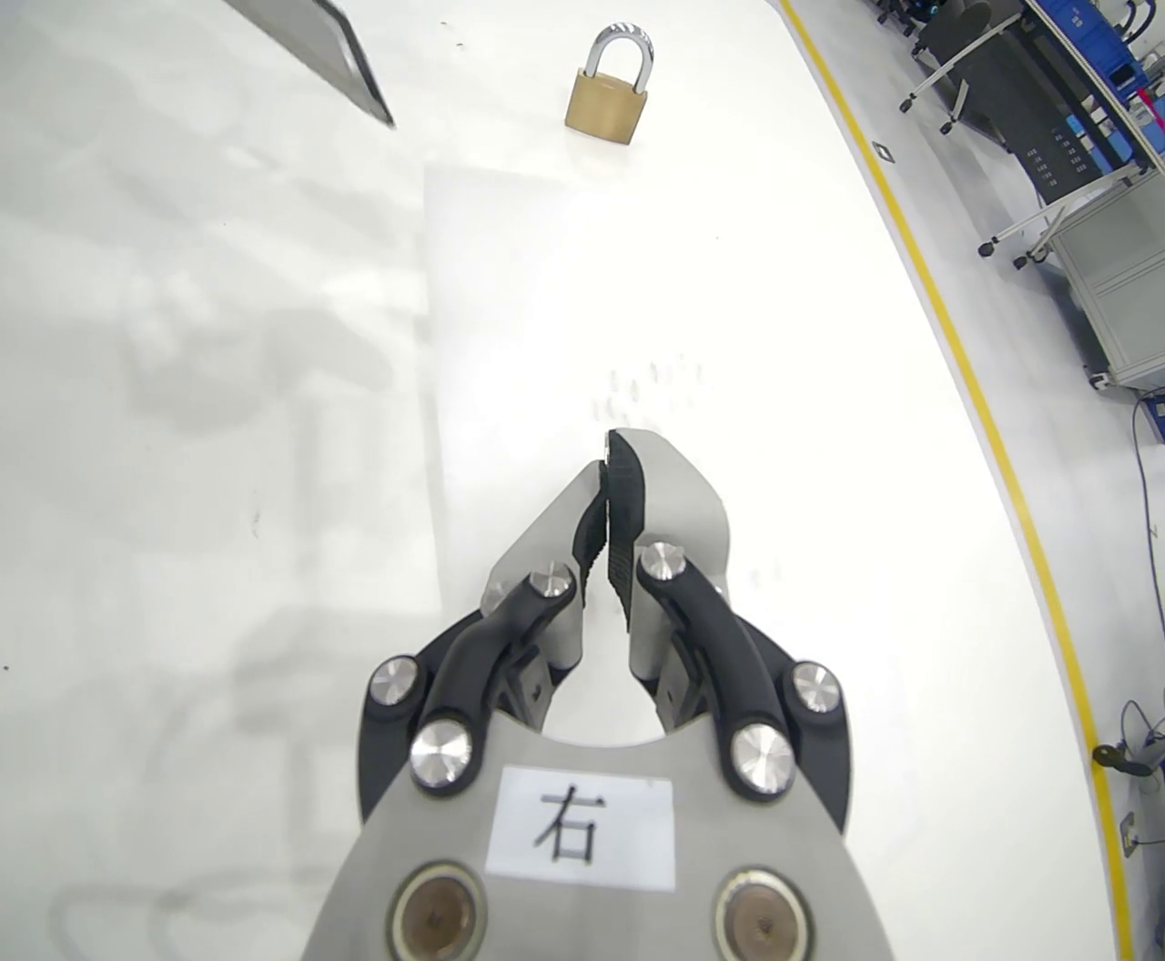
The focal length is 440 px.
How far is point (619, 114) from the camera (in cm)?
26.7
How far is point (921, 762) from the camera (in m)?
0.207
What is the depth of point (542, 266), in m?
0.232
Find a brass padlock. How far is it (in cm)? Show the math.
Location: (604, 108)
Edges: (579, 70), (645, 89)
Size in the image = √((645 - 579)² + (89 - 70)²) = 69 px
Physical size ≈ 4.2 cm
Distance from the camera = focal length · physical size / size in the image = 440 · 4.2 / 69 = 26.8 cm
